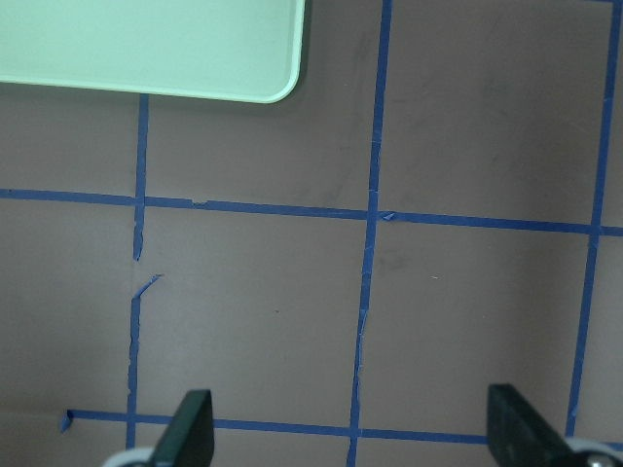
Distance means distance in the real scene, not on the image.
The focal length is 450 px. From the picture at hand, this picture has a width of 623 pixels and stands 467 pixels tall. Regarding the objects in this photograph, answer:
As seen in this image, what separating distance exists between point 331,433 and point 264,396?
8.5cm

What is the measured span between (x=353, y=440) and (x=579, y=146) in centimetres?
39.7

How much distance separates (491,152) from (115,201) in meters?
0.397

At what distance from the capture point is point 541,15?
45.9 cm

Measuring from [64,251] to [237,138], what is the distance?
21.9 centimetres

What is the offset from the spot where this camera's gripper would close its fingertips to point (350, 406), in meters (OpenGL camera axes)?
(0.030, -0.130, -0.335)

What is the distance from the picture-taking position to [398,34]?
46.0 centimetres

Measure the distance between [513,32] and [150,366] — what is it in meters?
0.518

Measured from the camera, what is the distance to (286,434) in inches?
19.64

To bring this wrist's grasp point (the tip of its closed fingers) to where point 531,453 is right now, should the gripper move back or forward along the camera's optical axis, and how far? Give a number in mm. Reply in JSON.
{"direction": "back", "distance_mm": 44}

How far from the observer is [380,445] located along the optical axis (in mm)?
500

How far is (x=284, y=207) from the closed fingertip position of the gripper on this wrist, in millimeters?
330

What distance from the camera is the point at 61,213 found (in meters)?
0.475

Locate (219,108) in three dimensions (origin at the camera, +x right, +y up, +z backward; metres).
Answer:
(-0.096, 0.131, -0.467)

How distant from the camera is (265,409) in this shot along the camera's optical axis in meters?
0.496

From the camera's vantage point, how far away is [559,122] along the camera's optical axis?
46.8cm

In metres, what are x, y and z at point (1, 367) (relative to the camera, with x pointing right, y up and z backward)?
(-0.340, -0.144, -0.490)

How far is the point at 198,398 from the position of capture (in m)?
0.138

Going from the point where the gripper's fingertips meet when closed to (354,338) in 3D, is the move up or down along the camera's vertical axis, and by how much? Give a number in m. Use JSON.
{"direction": "down", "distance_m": 0.054}

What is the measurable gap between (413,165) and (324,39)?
15.8cm

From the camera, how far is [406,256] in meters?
0.481

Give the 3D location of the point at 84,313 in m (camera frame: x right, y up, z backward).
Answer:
(-0.246, -0.085, -0.485)
